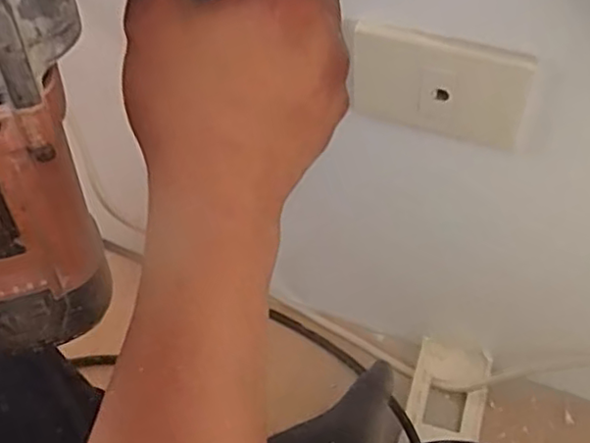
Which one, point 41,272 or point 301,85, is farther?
point 41,272

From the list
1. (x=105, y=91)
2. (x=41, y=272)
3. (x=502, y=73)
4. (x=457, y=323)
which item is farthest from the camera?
(x=457, y=323)

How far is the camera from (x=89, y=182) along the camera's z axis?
565mm

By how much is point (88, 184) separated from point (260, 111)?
342 mm

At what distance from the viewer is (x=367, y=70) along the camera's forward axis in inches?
17.91

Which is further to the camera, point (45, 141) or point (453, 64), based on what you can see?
point (453, 64)

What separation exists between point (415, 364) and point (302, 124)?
0.42 meters

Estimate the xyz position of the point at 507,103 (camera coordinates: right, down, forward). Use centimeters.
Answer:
(14.0, -7.7, 42.4)

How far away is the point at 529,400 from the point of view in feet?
2.01

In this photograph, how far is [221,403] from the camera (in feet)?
0.82

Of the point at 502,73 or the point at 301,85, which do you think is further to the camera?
the point at 502,73

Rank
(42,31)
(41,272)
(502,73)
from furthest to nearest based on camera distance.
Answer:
(502,73) → (41,272) → (42,31)

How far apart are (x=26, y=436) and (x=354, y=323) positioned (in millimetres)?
331

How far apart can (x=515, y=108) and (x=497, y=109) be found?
0.038ft

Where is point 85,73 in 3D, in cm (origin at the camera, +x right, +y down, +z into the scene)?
(-15.8, -11.2, 52.8)

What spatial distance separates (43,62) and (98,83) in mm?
282

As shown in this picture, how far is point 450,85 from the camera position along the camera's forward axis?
43.0 centimetres

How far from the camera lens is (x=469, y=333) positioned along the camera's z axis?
0.65m

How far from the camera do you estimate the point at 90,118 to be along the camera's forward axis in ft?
1.80

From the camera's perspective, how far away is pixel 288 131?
269 mm

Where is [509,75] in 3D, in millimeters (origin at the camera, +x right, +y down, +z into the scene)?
(135, -91, 408)

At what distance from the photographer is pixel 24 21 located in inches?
9.86

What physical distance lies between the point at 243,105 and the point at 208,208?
4.2 centimetres
